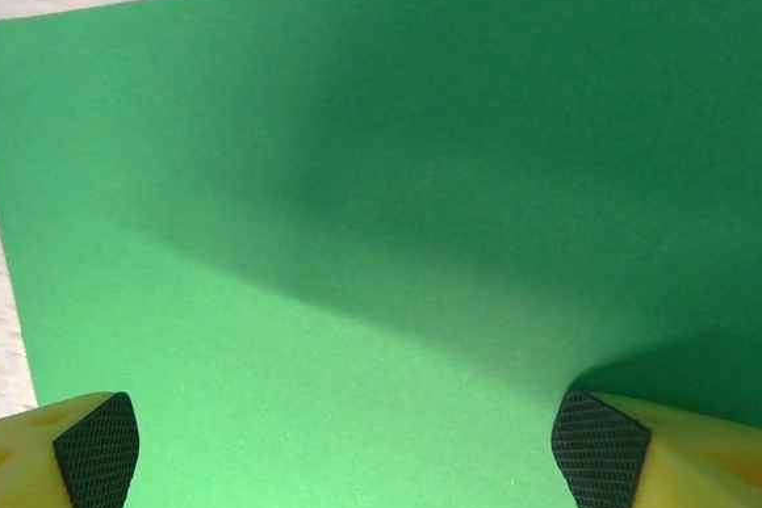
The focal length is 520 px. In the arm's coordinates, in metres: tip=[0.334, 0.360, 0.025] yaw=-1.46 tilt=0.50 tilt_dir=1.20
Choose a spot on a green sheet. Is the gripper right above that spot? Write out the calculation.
Green sheet: at (339, 214)
Spot straight below the gripper: (384, 376)
Offset right in the picture ≈ -0.009 m
Offset up in the picture ≈ 0.034 m
Picture right, in the arm's axes = (cos(yaw), sin(yaw)) = (cos(-1.46), sin(-1.46)) = (0.111, -0.994)
Picture up, in the arm's axes = (-sin(yaw), cos(yaw)) = (0.994, 0.111)
Move = offset right × picture right + offset up × picture up = -0.009 × (0.111, -0.994) + 0.034 × (0.994, 0.111) = (0.033, 0.013) m
New position = tip + move = (0.334, 0.360) + (0.033, 0.013) = (0.367, 0.373) m
Length of the move = √(0.033² + 0.013²) = 0.035 m
Lined up (within 0.02 m)? 0.035 ≥ 0.02, so no
